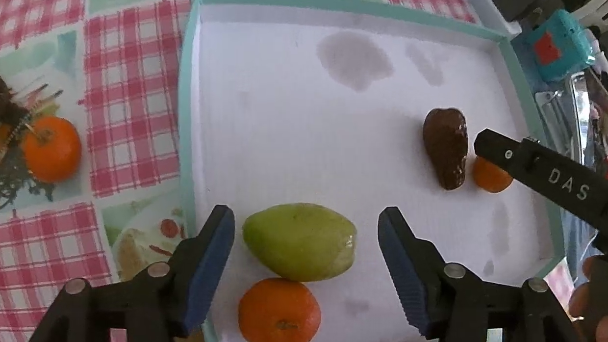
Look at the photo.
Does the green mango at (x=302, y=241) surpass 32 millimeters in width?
yep

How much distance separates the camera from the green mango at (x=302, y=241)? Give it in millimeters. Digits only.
126

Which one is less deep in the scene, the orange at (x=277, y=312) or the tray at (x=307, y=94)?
orange

